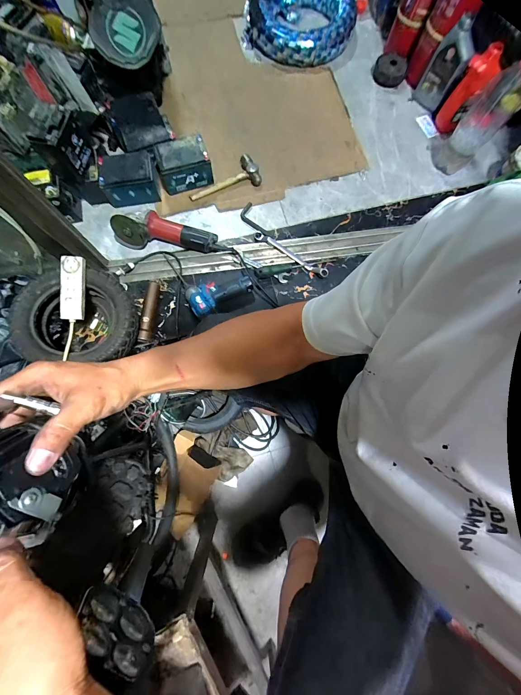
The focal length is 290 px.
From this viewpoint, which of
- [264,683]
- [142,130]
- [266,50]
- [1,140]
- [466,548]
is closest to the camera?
[466,548]

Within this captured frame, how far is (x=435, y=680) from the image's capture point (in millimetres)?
721

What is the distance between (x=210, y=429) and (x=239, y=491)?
0.667ft

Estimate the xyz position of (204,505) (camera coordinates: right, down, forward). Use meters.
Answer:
(-0.151, 0.427, 0.777)

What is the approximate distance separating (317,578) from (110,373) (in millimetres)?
416

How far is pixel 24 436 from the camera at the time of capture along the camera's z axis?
250 millimetres

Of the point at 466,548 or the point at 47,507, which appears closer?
the point at 466,548

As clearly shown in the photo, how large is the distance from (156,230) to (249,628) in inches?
43.73

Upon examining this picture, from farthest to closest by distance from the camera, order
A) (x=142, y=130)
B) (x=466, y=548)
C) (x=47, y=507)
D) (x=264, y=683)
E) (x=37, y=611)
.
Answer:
(x=142, y=130), (x=264, y=683), (x=47, y=507), (x=466, y=548), (x=37, y=611)

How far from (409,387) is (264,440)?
0.637m

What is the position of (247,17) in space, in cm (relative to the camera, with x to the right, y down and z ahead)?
(-4.7, -120.9, 105.0)

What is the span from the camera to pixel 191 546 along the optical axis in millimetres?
800

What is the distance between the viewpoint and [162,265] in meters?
0.864

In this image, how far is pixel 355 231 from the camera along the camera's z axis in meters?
0.922

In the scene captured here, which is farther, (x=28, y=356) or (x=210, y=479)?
(x=210, y=479)

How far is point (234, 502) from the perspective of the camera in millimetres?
803

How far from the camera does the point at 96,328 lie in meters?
0.813

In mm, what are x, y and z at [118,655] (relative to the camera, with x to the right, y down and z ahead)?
(-113, 243, 227)

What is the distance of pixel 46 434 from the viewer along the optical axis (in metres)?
0.246

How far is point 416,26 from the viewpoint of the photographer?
1.012 metres

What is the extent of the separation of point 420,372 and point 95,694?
32.2 cm

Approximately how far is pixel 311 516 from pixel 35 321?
0.808 m

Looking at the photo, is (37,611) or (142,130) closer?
(37,611)
